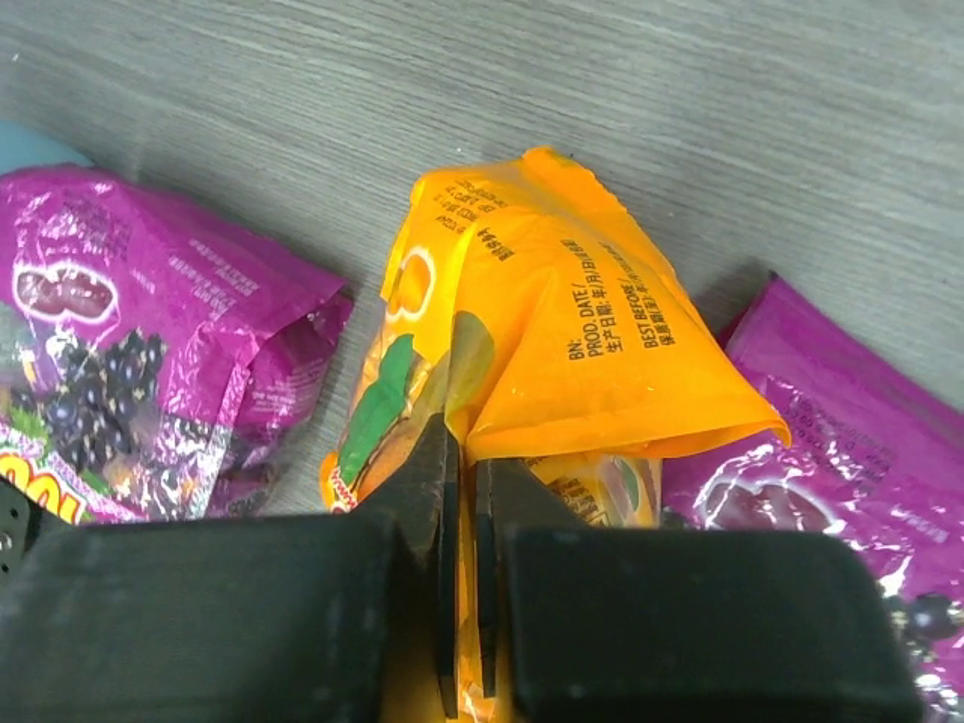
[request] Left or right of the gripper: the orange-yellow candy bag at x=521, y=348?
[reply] Right.
